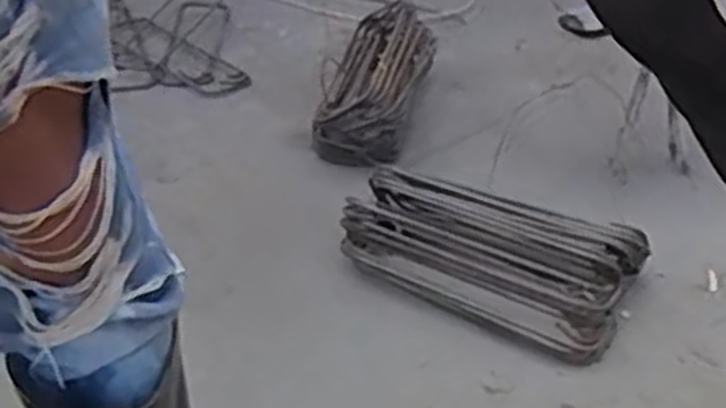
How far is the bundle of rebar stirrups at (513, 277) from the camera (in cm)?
125.1
